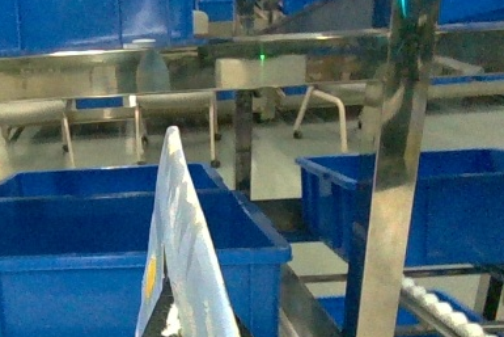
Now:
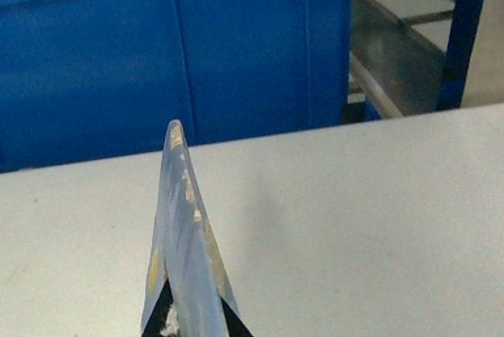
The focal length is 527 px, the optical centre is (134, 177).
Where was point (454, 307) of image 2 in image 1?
out of view
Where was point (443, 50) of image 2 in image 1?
[339, 328]
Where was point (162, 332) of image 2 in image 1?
on the gripper
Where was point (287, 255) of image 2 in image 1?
out of view
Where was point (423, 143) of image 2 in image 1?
out of view
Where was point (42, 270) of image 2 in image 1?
out of view
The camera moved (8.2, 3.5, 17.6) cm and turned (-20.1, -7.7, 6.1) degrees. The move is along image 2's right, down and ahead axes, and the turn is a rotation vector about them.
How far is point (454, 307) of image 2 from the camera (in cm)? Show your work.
Match in image 1: out of view, so can't triangulate
Estimated depth ~ 26.1 cm
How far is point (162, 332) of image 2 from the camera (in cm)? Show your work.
Match in image 1: it moves with the camera, so can't triangulate
Estimated depth ~ 7.7 cm
